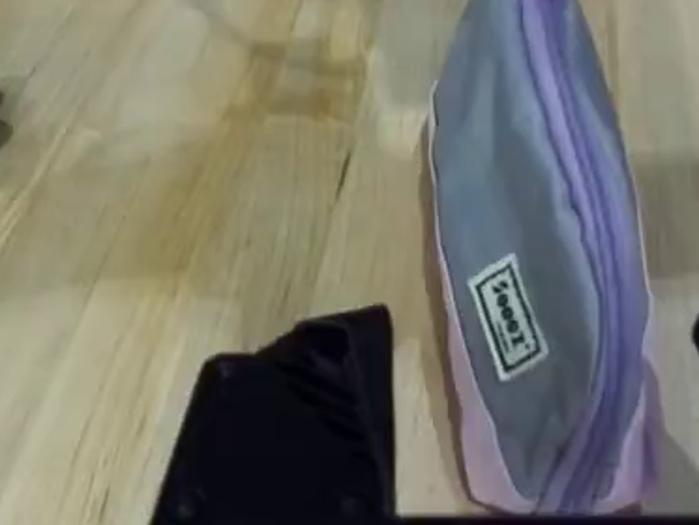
Operator: Estimate the actual length of the small white sewn label near column 505, row 293.
Robot: About 4 centimetres
Operator: In this picture, how far from the camera is the purple zipper near column 587, row 212?
Robot: About 21 centimetres
Operator: Give me the range from the camera to the small white sewn label near column 505, row 293.
Robot: About 23 centimetres
